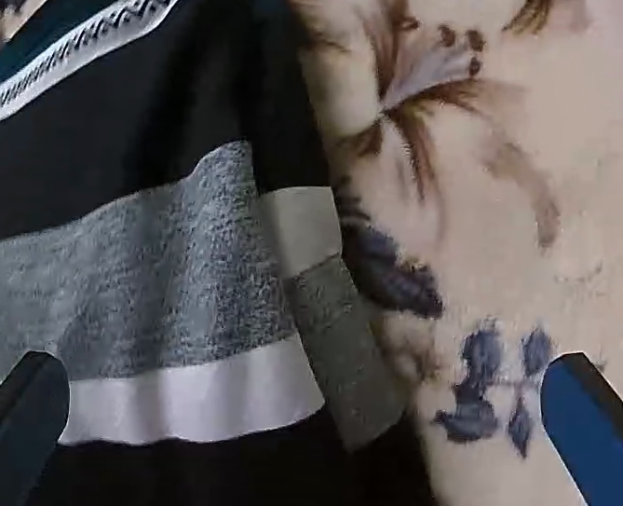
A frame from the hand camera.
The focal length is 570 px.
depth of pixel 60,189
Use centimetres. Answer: 24.1 centimetres
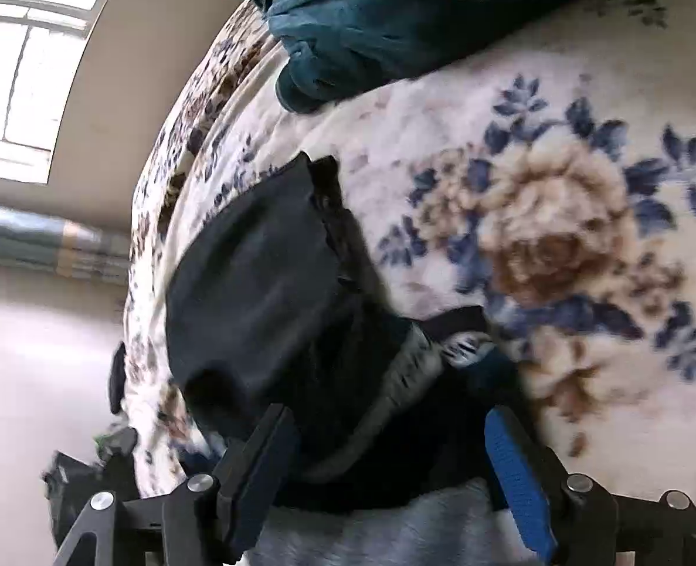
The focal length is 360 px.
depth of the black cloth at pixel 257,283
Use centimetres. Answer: 36.0 centimetres
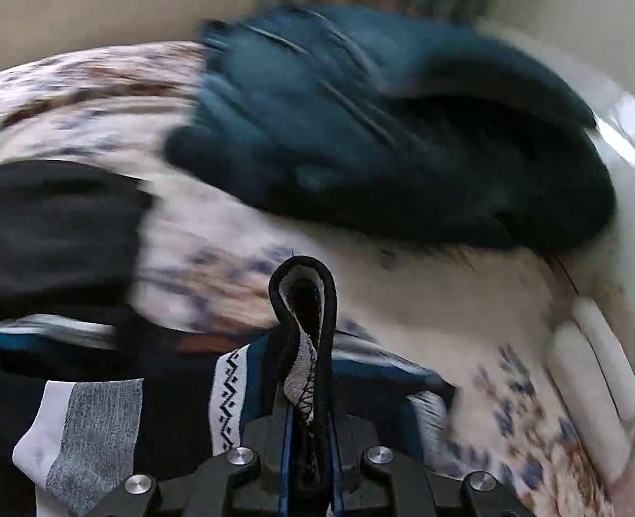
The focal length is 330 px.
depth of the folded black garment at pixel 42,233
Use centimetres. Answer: 23.2 centimetres
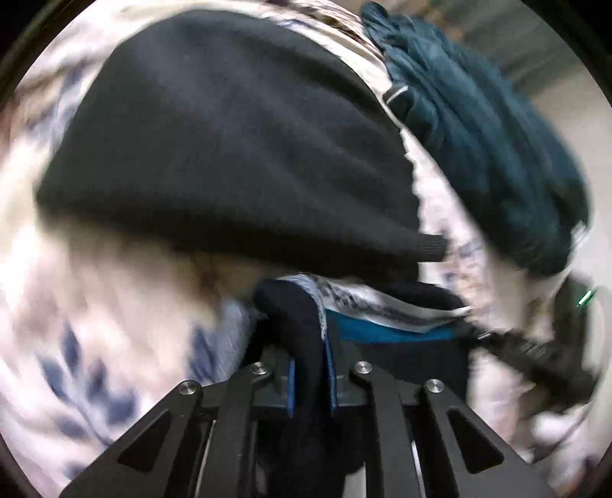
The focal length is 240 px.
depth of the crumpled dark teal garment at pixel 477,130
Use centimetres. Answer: 27.4 centimetres
